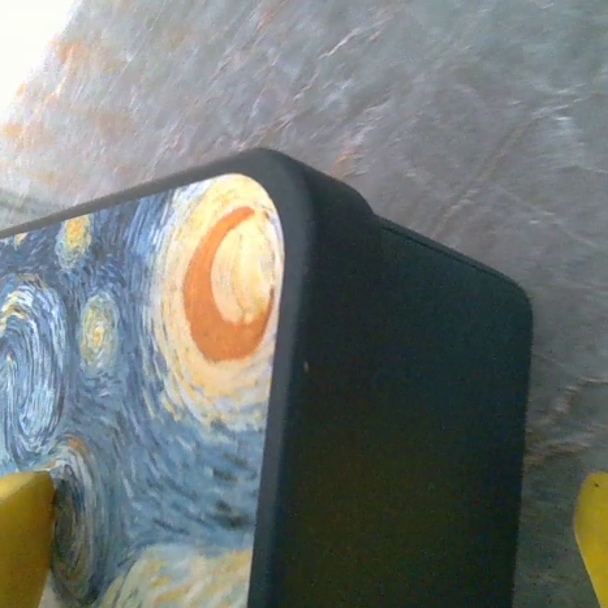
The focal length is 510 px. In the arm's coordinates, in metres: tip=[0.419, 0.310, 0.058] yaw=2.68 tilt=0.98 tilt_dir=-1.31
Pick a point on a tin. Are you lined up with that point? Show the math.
Tin: pixel (393, 430)
Spot straight below the gripper: (322, 499)
Error right in the image ≈ 0.023 m
Error up in the image ≈ 0.012 m
Image right, in the arm's axes = (cos(yaw), sin(yaw)) = (cos(2.68), sin(2.68)) = (-0.895, 0.445)
Image up, in the arm's axes = (-sin(yaw), cos(yaw)) = (-0.445, -0.895)
Move = error right × image right + error up × image up = 0.023 × (-0.895, 0.445) + 0.012 × (-0.445, -0.895) = (-0.026, -0.001) m
Goal = tip + move = (0.419, 0.310) + (-0.026, -0.001) = (0.393, 0.309) m
Length of the move = √((-0.026)² + (-0.001)²) = 0.026 m
Lined up (within 0.02 m)? 0.026 ≥ 0.02, so no
